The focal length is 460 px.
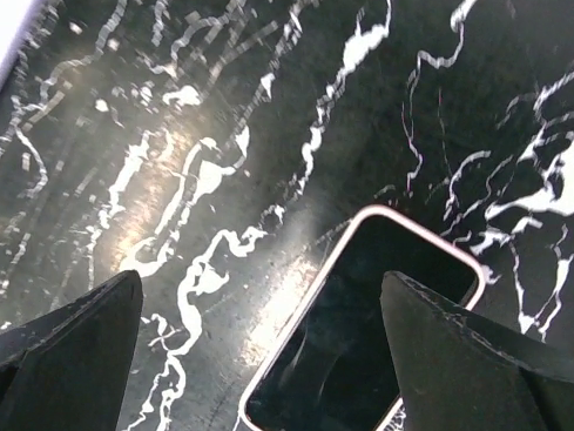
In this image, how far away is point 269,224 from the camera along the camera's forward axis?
0.869ft

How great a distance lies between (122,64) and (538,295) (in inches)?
10.44

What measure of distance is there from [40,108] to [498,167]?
269 millimetres

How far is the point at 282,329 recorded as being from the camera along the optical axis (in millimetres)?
271

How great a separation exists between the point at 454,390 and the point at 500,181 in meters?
0.176

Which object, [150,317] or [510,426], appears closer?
[510,426]

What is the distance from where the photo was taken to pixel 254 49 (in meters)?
0.255

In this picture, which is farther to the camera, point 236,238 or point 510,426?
point 236,238

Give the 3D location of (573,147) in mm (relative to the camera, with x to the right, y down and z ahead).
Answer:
(143, -34, 235)

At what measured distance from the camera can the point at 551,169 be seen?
23.8cm

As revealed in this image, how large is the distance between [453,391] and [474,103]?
185mm

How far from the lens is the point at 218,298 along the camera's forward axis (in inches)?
10.83

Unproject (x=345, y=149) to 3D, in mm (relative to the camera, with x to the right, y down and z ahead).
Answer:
(32, -36, 253)

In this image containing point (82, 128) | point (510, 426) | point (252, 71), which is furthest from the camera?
point (82, 128)

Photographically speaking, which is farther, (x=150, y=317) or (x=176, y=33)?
(x=150, y=317)

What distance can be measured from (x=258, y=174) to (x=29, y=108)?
0.153 metres

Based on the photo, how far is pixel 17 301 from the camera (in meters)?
0.299

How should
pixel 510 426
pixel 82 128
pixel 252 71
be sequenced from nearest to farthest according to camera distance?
pixel 510 426
pixel 252 71
pixel 82 128

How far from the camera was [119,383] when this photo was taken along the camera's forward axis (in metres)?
0.123

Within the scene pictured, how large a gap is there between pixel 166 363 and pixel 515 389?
0.827 ft

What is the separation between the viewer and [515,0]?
231 mm

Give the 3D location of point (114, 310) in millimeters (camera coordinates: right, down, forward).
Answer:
(-45, 25, 118)

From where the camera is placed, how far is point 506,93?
23.7cm
